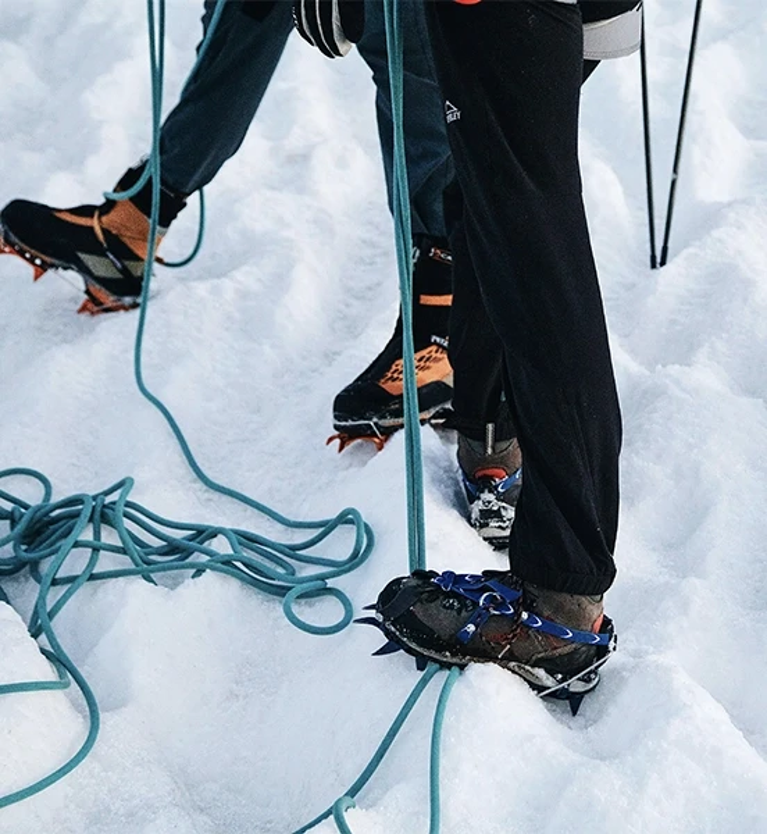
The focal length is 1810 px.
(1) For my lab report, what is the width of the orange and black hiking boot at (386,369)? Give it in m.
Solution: About 0.11m across.
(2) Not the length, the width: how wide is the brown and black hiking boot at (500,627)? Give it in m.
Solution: Looks like 0.10m.
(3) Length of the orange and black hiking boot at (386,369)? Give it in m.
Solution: 0.33m or so.
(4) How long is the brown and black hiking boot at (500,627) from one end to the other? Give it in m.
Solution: Best guess, 0.27m.
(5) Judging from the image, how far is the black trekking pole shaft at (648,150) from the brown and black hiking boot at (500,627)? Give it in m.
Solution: Roughly 1.23m in a straight line.
